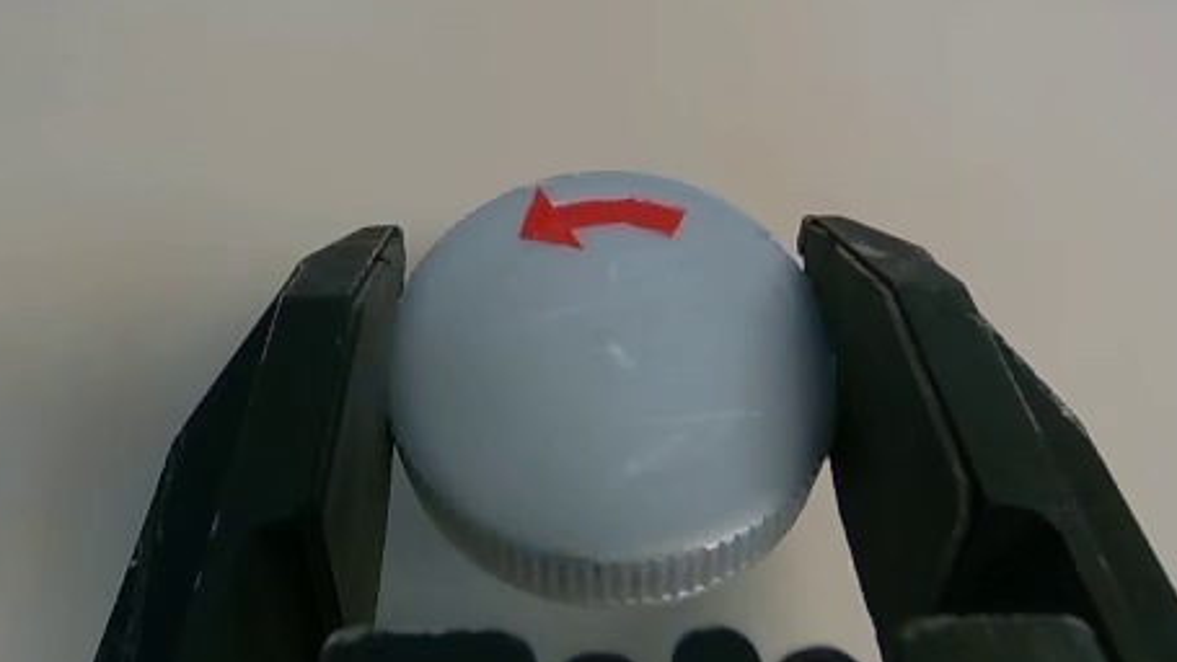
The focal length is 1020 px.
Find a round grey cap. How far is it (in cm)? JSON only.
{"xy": [609, 381], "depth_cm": 10.3}
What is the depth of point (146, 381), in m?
0.165
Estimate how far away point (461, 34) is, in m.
0.211
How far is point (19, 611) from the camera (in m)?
0.144
